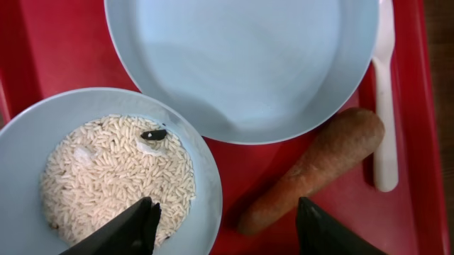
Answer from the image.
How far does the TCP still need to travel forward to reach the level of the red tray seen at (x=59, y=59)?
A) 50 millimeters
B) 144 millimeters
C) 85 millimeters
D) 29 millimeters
C) 85 millimeters
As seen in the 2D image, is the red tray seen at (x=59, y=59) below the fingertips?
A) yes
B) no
B) no
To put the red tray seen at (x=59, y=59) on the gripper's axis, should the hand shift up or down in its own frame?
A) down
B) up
B) up
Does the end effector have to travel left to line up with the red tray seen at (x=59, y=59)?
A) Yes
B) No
A) Yes
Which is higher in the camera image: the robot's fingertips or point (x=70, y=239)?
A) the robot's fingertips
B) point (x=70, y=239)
A) the robot's fingertips
